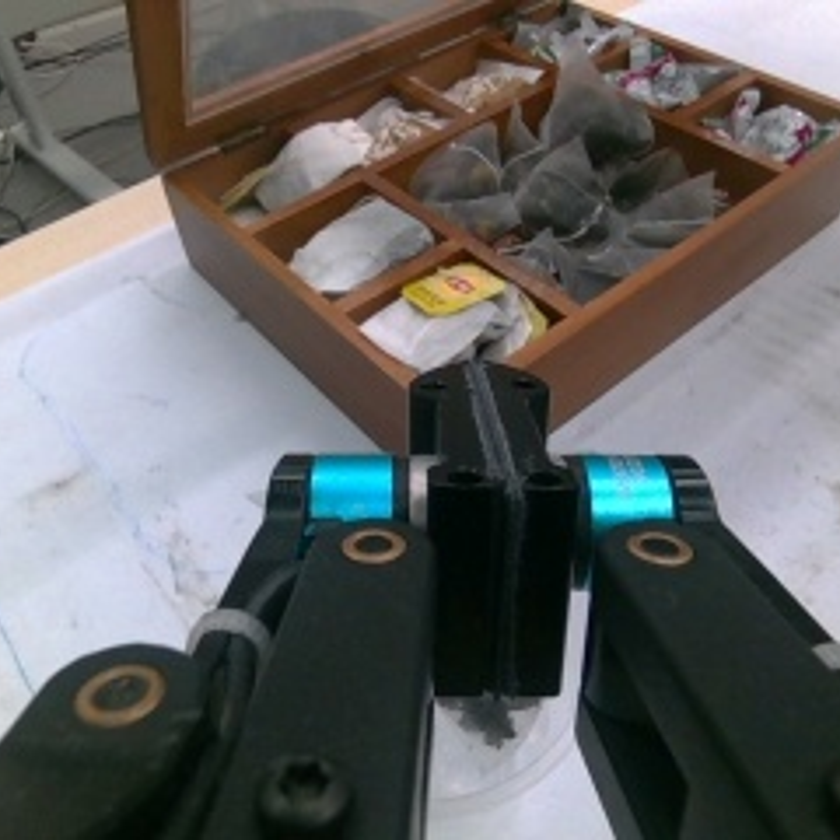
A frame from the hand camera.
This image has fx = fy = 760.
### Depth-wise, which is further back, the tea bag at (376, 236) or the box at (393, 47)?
The box

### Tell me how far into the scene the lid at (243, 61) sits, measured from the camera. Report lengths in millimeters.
318 mm

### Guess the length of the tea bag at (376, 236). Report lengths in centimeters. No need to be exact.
5 cm

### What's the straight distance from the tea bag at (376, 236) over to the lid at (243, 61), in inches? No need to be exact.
4 in

